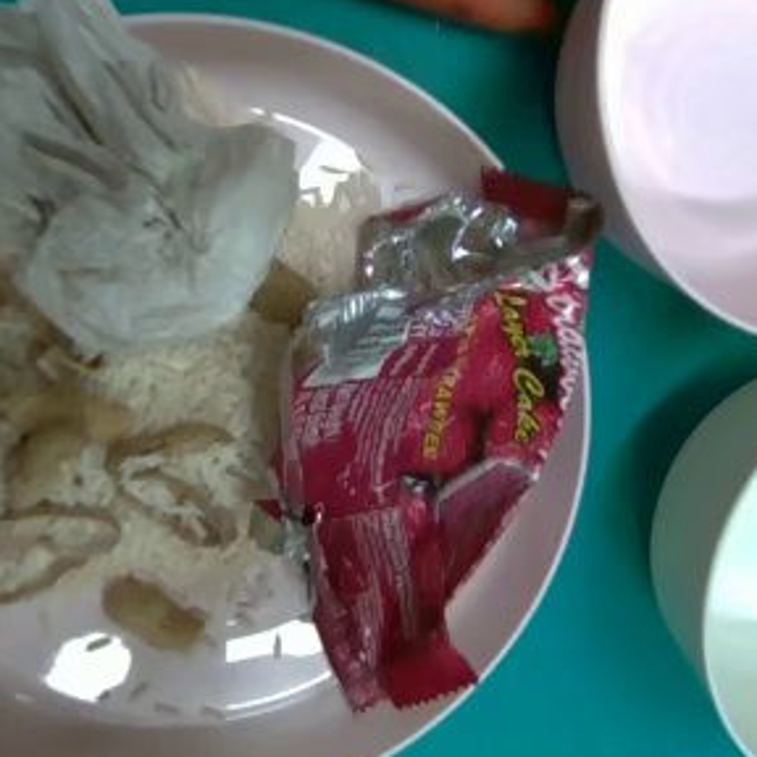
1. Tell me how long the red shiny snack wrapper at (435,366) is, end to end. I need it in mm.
Looks like 120 millimeters.
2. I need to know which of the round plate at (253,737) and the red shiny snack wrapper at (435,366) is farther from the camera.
The round plate lies farther out.
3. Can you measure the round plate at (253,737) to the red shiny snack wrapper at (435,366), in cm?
11.3 centimeters or so.
